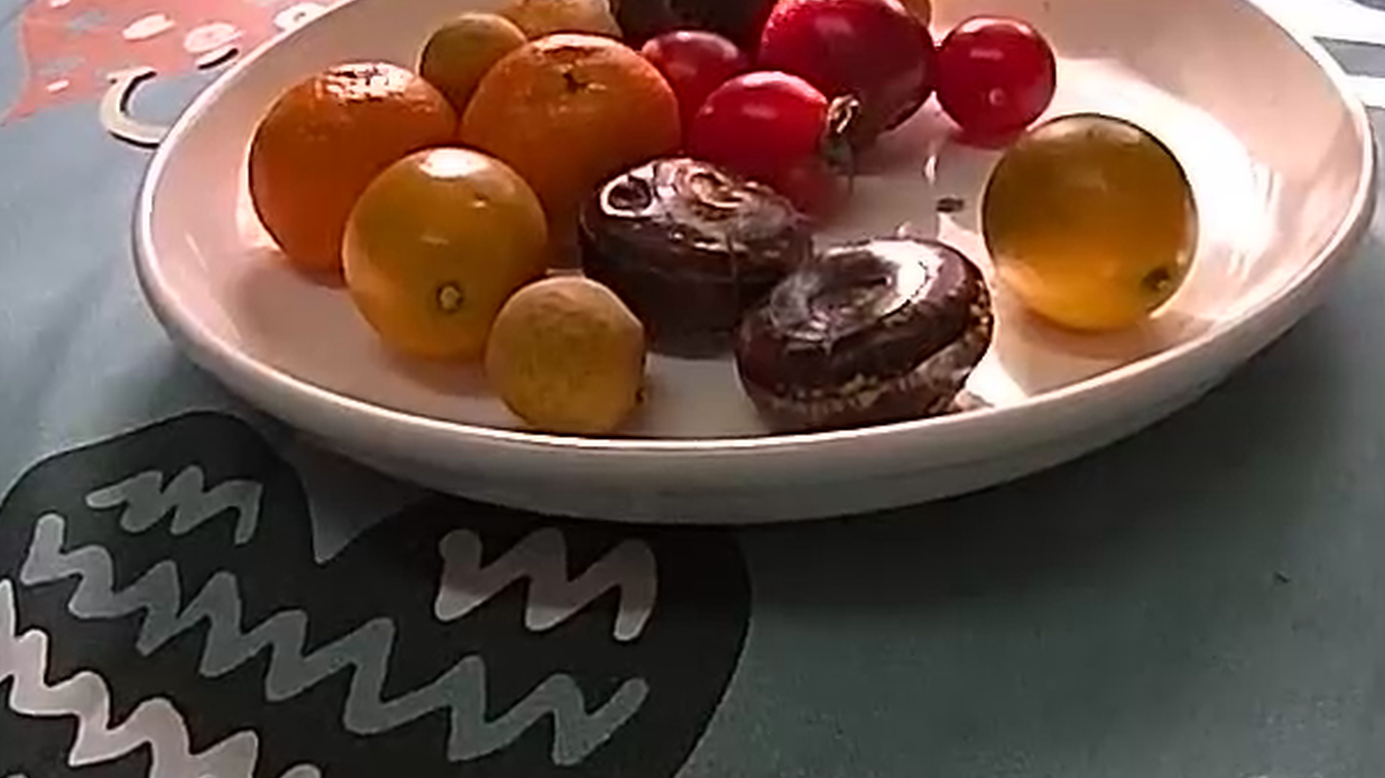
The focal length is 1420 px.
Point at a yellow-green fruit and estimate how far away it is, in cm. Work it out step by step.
Position in the image: (1089, 222)
Edges: (1088, 113), (1088, 337)
Apparent size = 337 - 113 = 224 px
True size ≈ 4.0 cm
Depth = focal length · true size / apparent size = 1420 · 4.0 / 224 = 25.4 cm
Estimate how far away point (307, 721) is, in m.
0.21
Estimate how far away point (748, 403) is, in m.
0.24
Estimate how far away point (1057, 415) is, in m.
0.19
